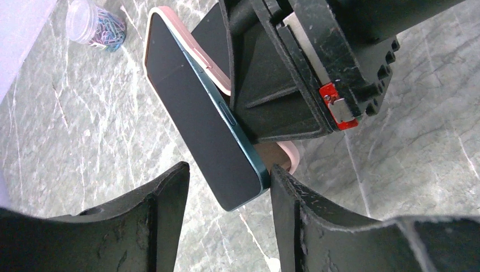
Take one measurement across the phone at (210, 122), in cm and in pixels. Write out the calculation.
True span ≈ 14.8 cm
Edges: (148, 15), (254, 198)
Span in pixels = sqrt((254 - 148)^2 + (198 - 15)^2) = 211 px
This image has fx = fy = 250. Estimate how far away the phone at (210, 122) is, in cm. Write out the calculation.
Depth = focal length * true span / span in pixels = 250 * 14.8 / 211 = 17.5 cm
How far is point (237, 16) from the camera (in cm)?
10.5
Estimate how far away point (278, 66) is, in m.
0.116
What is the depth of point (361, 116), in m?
0.093
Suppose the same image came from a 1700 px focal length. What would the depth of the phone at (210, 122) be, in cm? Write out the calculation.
Depth = focal length * true span / span in pixels = 1700 * 14.8 / 211 = 119.2 cm
